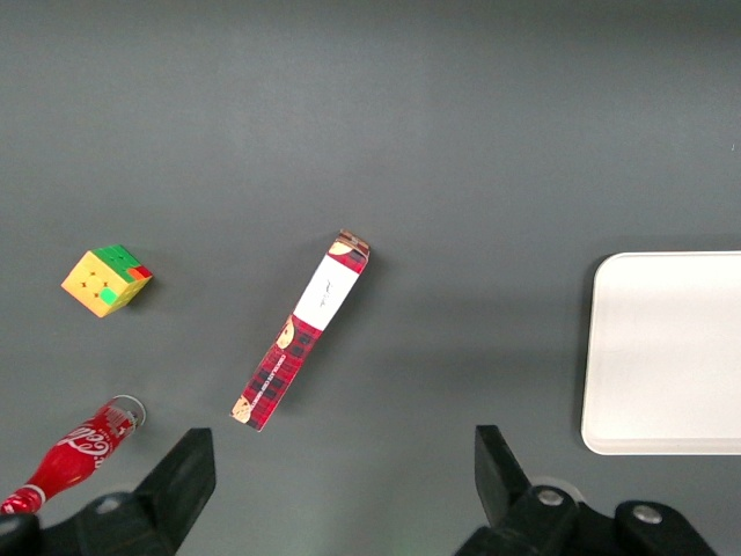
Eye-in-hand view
What 3D move, in the hand's own frame, puts the fingertips on the red cola bottle @ (x=75, y=447)? -> Left: 30 centimeters, down: 17 centimeters, forward: 28 centimeters
Say which of the multicoloured cube @ (x=107, y=280) and the red cookie box @ (x=301, y=330) is closer to the gripper's fingertips. -> The red cookie box
